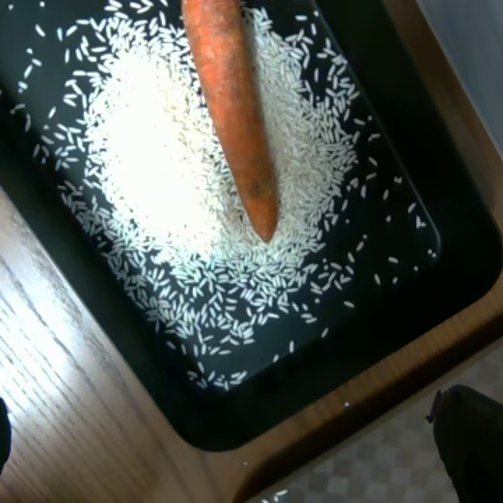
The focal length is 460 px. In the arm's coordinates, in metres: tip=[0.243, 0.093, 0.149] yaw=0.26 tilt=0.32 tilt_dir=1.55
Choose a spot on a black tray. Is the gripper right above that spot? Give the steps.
Black tray: pixel (222, 418)
Spot straight below the gripper: (190, 272)
Gap right in the image: about 0.017 m
Gap up in the image: about -0.080 m
Image right, in the arm's axes = (cos(yaw), sin(yaw)) = (cos(0.26), sin(0.26)) = (0.966, 0.257)
Image up, in the arm's axes = (-sin(yaw), cos(yaw)) = (-0.257, 0.966)
Move = gap right * image right + gap up * image up = 0.017 * (0.966, 0.257) + (-0.080) * (-0.257, 0.966) = (0.037, -0.073) m
New position = tip + move = (0.243, 0.093) + (0.037, -0.073) = (0.280, 0.020) m
Distance to move = sqrt(0.037^2 + (-0.073)^2) = 0.082 m
Lined up (within 0.02 m)? 0.082 >= 0.02, so no
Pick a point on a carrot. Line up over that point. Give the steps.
Carrot: pixel (220, 84)
Spot straight below the gripper: (190, 272)
Gap right in the image: about 0.013 m
Gap up in the image: about 0.095 m
Image right, in the arm's axes = (cos(yaw), sin(yaw)) = (cos(0.26), sin(0.26)) = (0.966, 0.257)
Image up, in the arm's axes = (-sin(yaw), cos(yaw)) = (-0.257, 0.966)
Move = gap right * image right + gap up * image up = 0.013 * (0.966, 0.257) + 0.095 * (-0.257, 0.966) = (-0.012, 0.095) m
New position = tip + move = (0.243, 0.093) + (-0.012, 0.095) = (0.231, 0.188) m
Distance to move = sqrt((-0.012)^2 + 0.095^2) = 0.096 m
Already lined up (within 0.02 m)? 0.096 >= 0.02, so no
